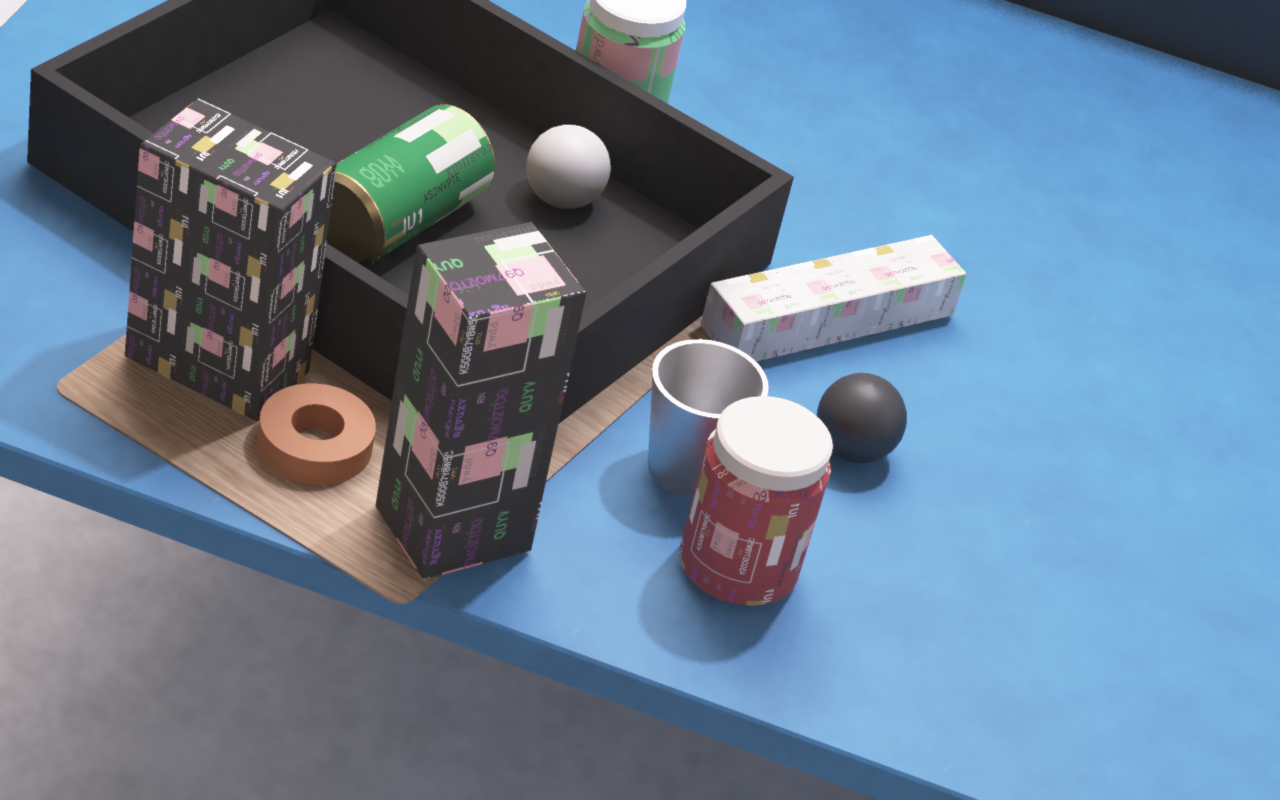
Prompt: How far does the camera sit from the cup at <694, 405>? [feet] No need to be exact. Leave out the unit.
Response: 6

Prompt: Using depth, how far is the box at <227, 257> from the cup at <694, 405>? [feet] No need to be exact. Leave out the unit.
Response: 1

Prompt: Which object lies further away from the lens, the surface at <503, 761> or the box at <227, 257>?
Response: surface at <503, 761>

